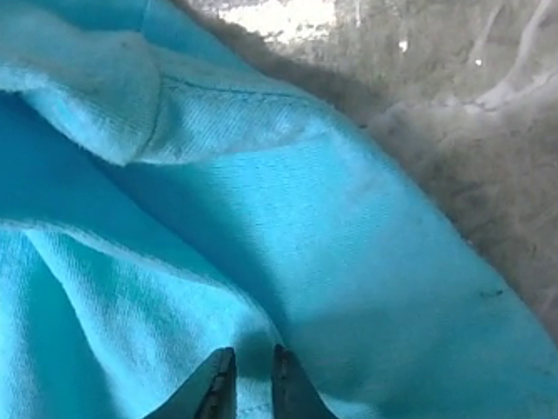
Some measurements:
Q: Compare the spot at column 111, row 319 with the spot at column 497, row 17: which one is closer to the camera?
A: the spot at column 497, row 17
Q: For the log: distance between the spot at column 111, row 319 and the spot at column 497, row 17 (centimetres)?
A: 10.4 cm
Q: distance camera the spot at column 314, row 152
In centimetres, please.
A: 12.6 cm
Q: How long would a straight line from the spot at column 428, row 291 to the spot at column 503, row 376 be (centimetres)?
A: 2.3 cm
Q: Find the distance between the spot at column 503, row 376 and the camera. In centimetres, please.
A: 12.9 cm
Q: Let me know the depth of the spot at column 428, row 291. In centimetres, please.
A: 12.9 cm
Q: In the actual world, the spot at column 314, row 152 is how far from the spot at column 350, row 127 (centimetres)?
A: 0.8 cm
